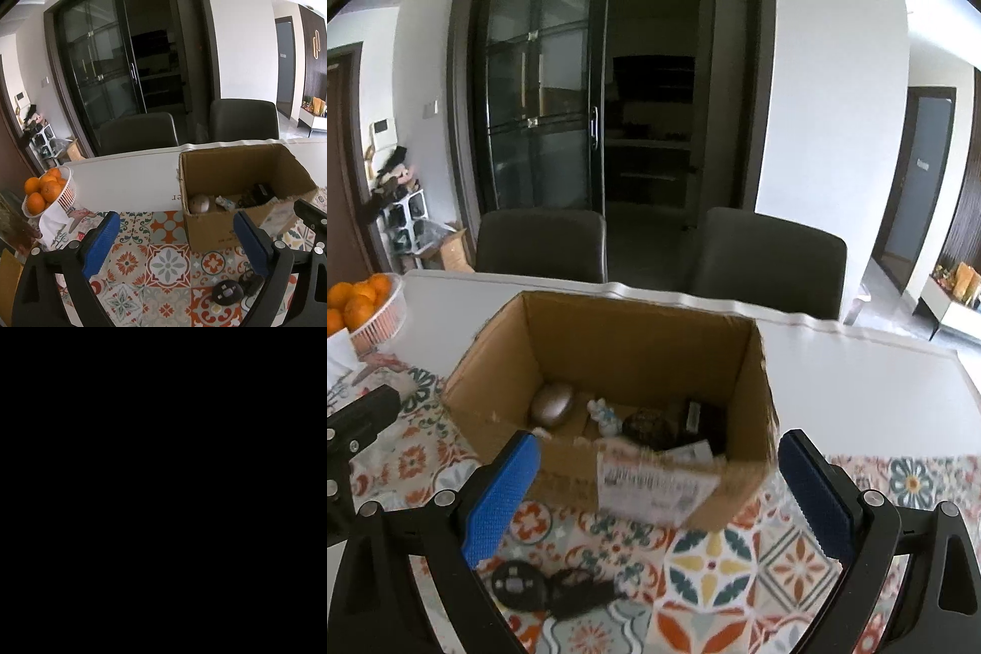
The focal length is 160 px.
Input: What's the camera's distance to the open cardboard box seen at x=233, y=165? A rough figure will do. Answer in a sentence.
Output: The distance between the camera and the open cardboard box seen at x=233, y=165 comes out to 0.32 meters.
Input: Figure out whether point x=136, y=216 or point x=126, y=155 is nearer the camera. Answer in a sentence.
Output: Weighing point x=126, y=155 against point x=136, y=216 for camera distance, the nearer is point x=136, y=216.
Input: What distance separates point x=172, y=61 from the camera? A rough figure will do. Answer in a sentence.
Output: Point x=172, y=61 appears at a camera distance of 1.87 meters.
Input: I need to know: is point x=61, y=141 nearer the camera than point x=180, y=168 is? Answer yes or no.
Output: no
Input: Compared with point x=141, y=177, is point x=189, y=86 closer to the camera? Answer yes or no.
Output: no
